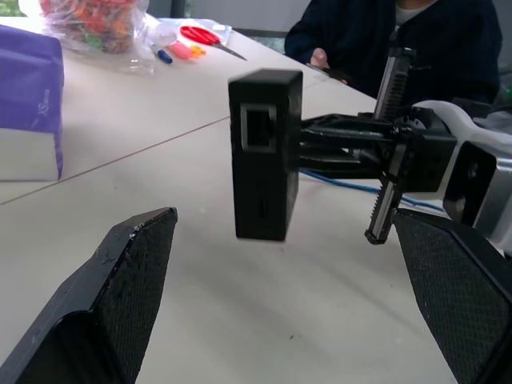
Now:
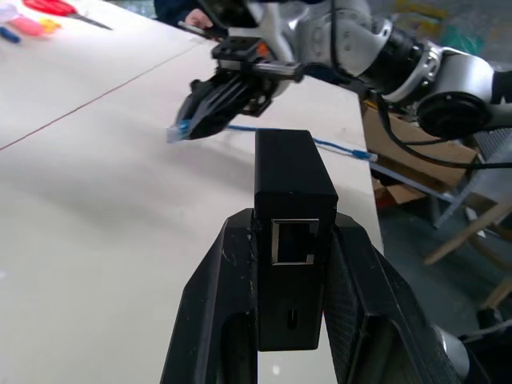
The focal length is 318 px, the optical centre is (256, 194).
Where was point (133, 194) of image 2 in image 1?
hidden
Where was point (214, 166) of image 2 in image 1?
[324, 206]
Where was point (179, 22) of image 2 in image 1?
[305, 60]
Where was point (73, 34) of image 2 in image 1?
[213, 60]
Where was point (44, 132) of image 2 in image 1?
[174, 143]
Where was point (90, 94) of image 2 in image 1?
[218, 114]
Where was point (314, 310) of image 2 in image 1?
on the gripper
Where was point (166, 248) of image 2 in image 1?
[265, 284]
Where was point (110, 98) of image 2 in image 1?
hidden
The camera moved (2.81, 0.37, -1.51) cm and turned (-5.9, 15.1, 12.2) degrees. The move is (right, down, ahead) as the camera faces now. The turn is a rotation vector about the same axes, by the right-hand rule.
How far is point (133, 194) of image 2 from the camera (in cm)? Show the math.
Same point in image 1: hidden, so can't triangulate
Depth: about 29.4 cm
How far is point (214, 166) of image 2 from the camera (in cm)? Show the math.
Same point in image 1: (324, 206)
Lens distortion: small
Corrected for the turn = (324, 206) rotated by (5.9, -15.1, -12.2) degrees = (237, 168)
Disparity in x = 237 - 214 = 23 px
Pixels from centre = 237 - 256 = -19 px
Depth = (focal length * move right - pixels from centre * move ahead) / disparity = (318 * 2.81 - (-19) * (-1.51)) / 23 = (893.58 - 28.69) / 23 = 864.89 / 23 = 37.6 cm
